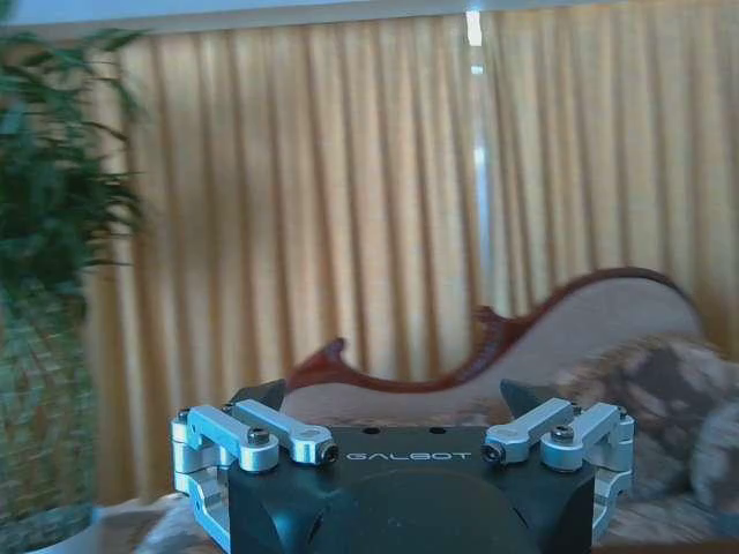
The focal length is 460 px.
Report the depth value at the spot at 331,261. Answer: ~87.3 inches
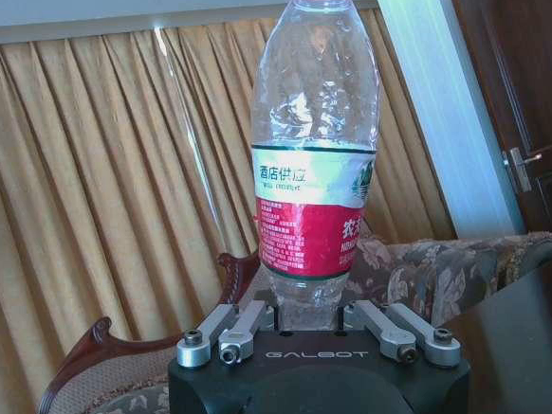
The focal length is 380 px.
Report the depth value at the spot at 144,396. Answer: ~50.4 inches
